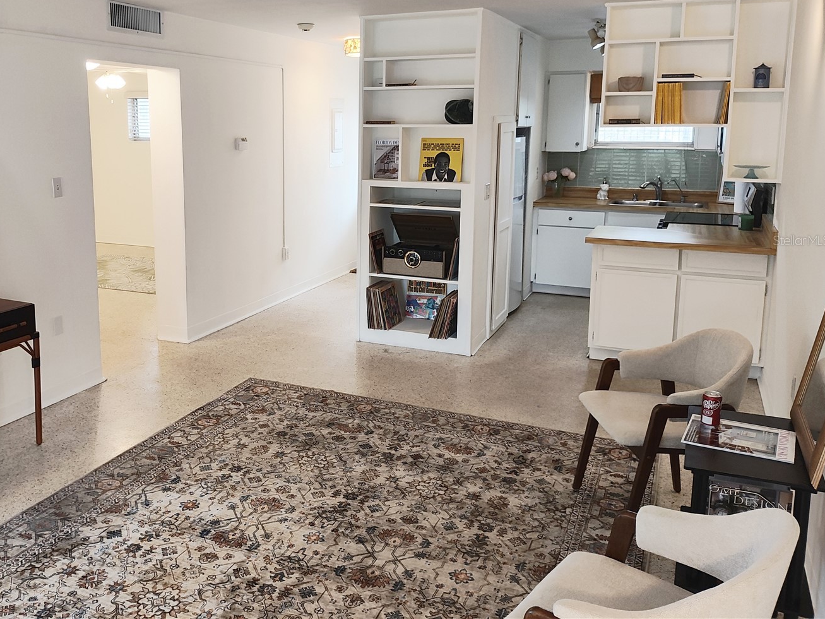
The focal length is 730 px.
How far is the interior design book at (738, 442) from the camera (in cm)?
234.1
